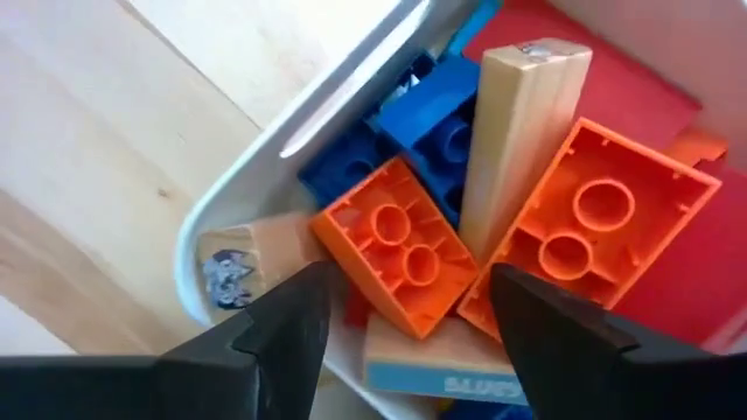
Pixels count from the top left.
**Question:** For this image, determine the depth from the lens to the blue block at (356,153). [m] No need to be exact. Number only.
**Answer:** 0.13

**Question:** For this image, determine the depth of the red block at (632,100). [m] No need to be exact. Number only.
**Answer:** 0.11

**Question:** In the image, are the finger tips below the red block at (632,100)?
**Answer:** yes

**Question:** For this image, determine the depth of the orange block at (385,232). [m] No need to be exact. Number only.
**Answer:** 0.12

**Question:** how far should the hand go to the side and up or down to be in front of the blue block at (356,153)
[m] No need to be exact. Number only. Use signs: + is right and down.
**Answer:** [-0.02, -0.03]

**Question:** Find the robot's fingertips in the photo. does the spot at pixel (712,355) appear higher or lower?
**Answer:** lower

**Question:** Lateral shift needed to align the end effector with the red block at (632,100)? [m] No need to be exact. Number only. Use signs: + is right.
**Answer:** 0.07

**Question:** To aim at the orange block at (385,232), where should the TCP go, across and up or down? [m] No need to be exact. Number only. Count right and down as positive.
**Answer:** [-0.01, -0.01]

